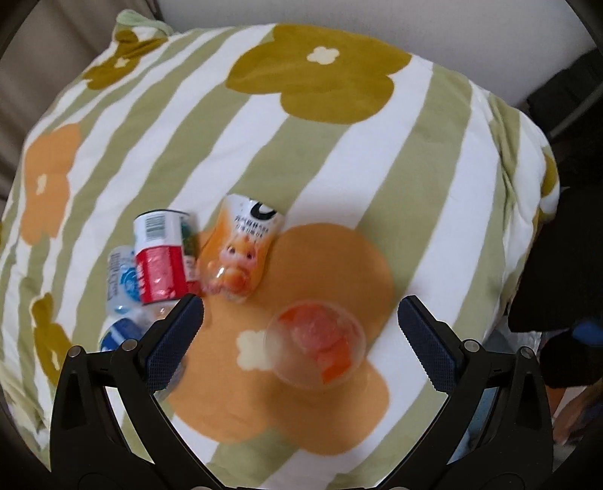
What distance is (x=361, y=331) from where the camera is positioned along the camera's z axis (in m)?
0.205

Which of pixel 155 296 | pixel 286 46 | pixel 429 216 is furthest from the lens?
pixel 286 46

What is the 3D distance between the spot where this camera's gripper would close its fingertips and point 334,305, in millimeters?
94

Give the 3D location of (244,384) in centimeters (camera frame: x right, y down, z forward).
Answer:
(-5.7, 15.4, 19.8)

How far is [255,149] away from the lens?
0.855 ft

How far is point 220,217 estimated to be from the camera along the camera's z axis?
192 mm

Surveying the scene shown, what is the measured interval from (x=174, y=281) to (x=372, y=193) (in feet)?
0.709

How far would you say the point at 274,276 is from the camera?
224 mm

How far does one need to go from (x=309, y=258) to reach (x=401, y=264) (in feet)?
0.308

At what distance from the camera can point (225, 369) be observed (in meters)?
0.203

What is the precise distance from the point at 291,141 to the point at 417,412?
34.7cm

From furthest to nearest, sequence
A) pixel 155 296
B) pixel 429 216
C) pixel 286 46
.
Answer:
pixel 286 46, pixel 429 216, pixel 155 296

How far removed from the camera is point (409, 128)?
248 mm

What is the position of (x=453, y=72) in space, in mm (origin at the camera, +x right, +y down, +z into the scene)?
(259, -273, 257)

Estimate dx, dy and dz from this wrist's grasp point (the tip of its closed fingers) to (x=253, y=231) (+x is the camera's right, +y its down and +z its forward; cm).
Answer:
(-3.9, -3.7, 6.2)

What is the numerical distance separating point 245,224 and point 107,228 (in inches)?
9.60

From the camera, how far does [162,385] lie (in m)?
0.061

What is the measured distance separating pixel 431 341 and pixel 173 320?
10.4 centimetres

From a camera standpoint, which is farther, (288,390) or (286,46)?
(286,46)

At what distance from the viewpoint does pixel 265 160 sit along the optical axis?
256mm

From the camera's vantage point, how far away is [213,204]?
0.251m

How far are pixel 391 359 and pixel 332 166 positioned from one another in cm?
21.2

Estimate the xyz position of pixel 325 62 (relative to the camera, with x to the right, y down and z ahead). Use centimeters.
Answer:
(3.9, -26.1, 28.3)

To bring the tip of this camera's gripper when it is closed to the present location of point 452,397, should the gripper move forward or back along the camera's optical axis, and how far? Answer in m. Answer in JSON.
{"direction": "back", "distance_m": 0.087}

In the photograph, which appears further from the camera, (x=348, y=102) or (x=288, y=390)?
(x=348, y=102)

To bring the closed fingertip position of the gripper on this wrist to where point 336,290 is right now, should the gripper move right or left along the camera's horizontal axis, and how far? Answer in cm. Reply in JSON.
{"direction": "right", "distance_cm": 3.5}
